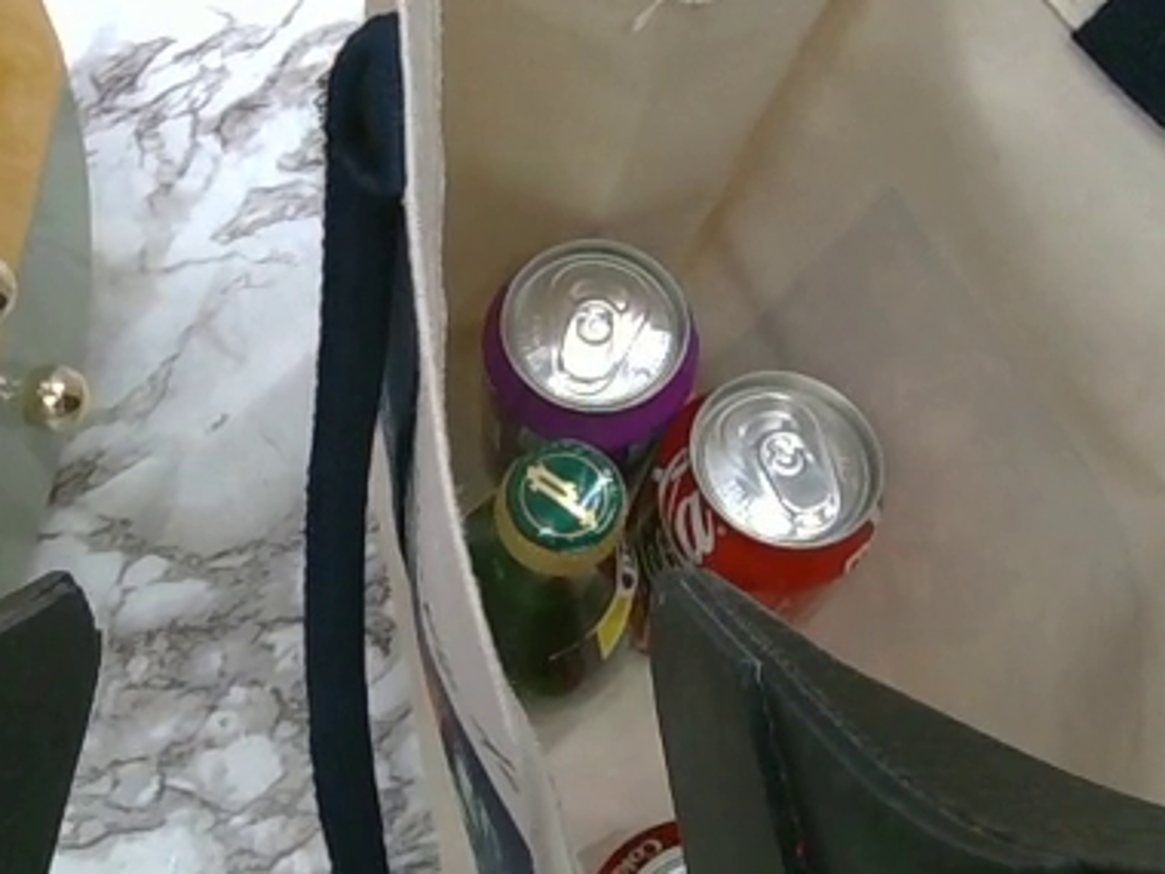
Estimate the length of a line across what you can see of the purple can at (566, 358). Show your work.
Actual span ≈ 6.0 cm
Endpoints: (485, 358), (694, 358)
Span in the image = 694 − 485 = 209 px
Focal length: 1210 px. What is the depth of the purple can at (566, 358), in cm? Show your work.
Depth = focal length × actual span ÷ span in the image = 1210 × 6.0 ÷ 209 = 34.7 cm
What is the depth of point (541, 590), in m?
0.280
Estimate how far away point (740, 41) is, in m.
0.276
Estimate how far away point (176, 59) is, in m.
0.514
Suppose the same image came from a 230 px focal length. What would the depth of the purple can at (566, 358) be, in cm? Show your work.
Depth = focal length × actual span ÷ span in the image = 230 × 6.0 ÷ 209 = 6.6 cm
